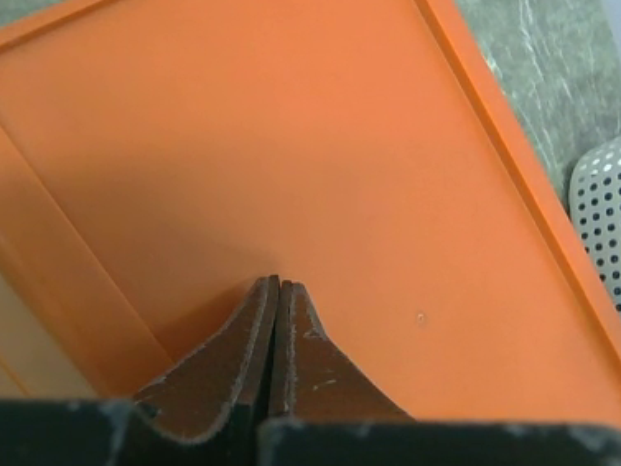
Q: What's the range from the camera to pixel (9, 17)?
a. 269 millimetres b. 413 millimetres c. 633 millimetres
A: a
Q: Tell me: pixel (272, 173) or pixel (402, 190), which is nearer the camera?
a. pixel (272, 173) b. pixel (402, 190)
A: a
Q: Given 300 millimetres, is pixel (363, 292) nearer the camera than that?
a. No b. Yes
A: b
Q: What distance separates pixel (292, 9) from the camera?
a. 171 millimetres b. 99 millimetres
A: a
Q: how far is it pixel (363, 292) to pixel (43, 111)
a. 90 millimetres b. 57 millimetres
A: a
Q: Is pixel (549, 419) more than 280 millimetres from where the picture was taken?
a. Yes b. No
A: b
